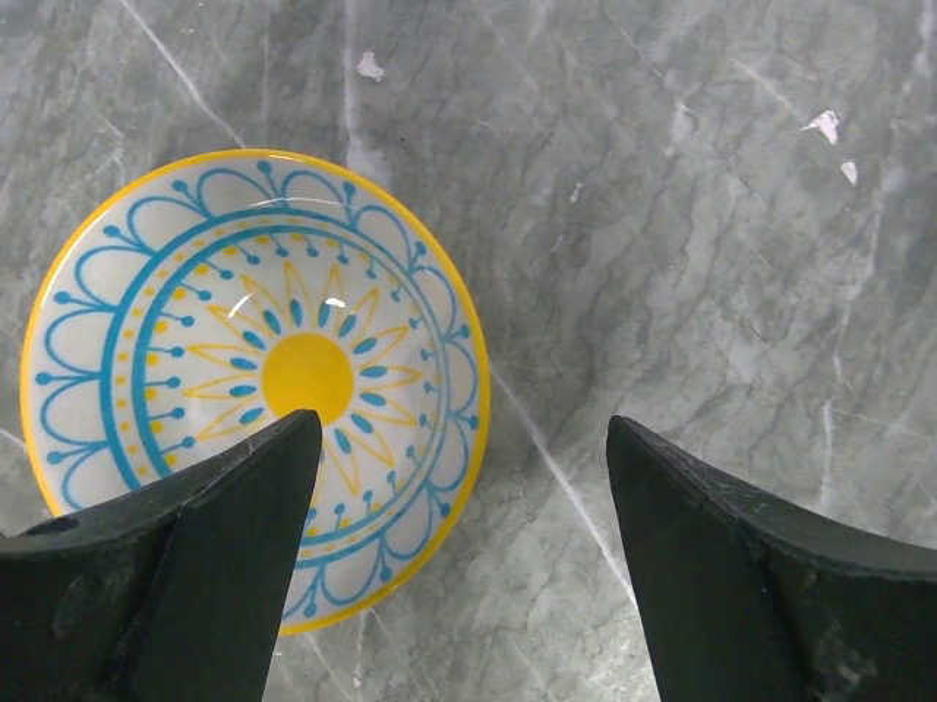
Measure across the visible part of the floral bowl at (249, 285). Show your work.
Real size ≈ 12.0 cm
Edge pixels: (54, 265), (472, 483)
Apparent size = √((472 - 54)² + (483 - 265)²) = 471 px
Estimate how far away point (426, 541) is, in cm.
13.9
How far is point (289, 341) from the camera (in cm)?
18.6
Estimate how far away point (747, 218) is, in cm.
18.0
